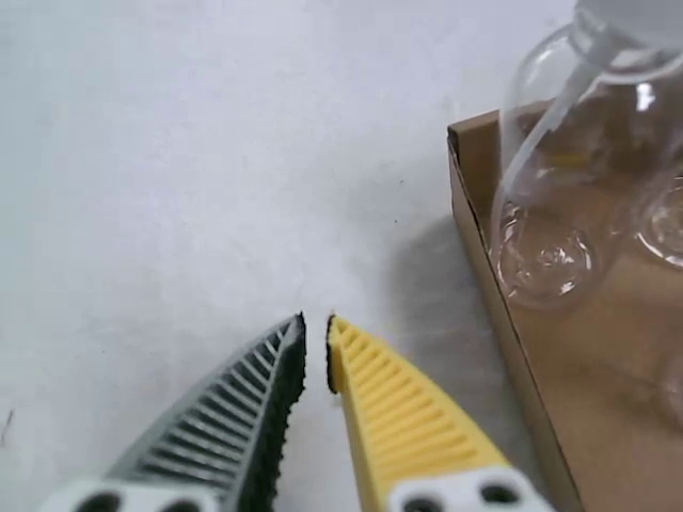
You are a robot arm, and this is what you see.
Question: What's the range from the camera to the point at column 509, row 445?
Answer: 0.160 meters

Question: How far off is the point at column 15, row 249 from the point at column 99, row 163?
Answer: 0.061 meters

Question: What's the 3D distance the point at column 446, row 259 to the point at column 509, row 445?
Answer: 0.072 meters

